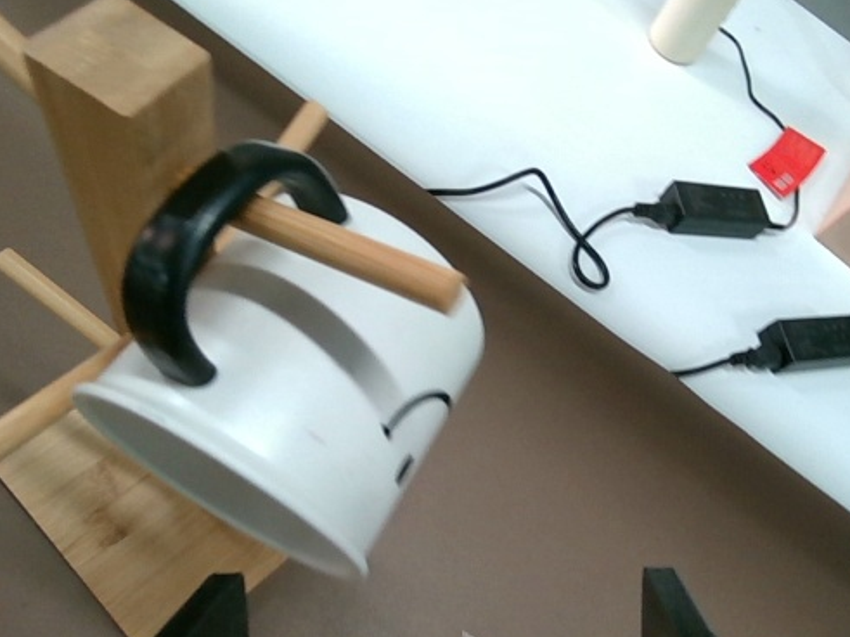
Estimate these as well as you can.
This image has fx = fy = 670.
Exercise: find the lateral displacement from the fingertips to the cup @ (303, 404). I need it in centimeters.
3.5 cm to the left

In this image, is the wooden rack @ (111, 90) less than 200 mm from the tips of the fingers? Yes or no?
yes

